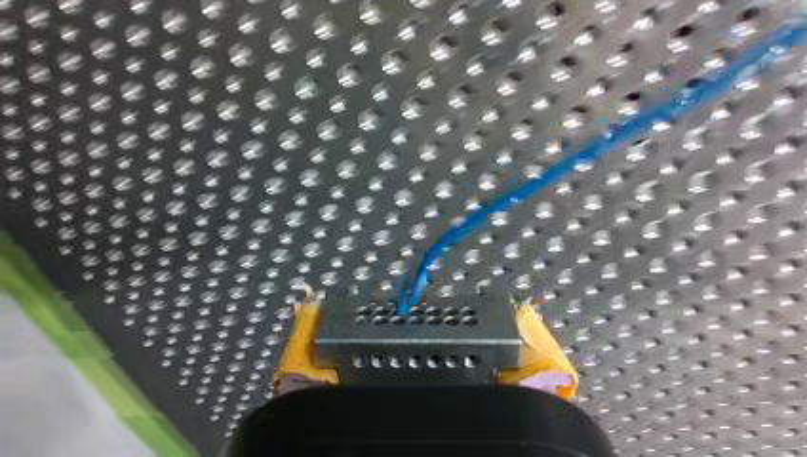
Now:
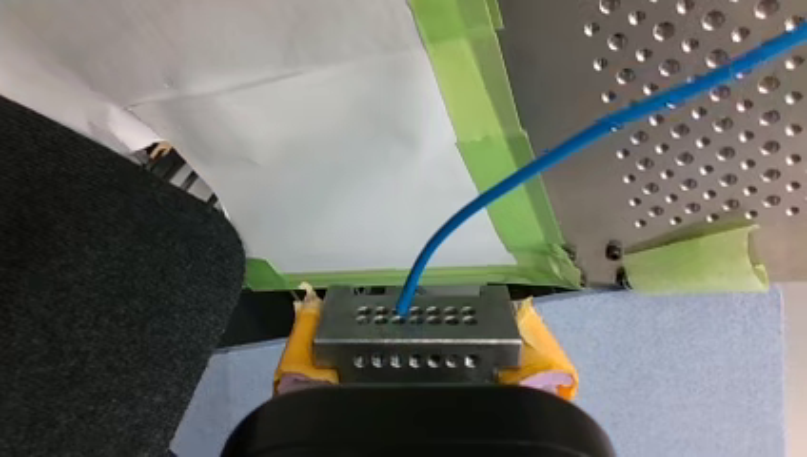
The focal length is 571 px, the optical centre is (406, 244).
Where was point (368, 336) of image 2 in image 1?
moved
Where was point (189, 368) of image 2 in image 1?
out of view
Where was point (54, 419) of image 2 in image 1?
out of view
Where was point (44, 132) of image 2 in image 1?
out of view
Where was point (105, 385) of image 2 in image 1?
out of view
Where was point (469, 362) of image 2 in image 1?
moved
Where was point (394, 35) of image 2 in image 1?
[46, 351]
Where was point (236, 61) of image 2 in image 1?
out of view
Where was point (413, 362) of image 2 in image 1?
moved
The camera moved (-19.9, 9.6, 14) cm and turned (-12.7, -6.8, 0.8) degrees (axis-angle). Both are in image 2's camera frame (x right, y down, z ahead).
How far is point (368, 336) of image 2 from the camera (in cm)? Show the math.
In image 1: it moved, so can't triangulate
Depth ≈ 11.3 cm
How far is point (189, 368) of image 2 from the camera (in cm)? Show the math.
In image 1: out of view, so can't triangulate
Depth ≈ 47.6 cm
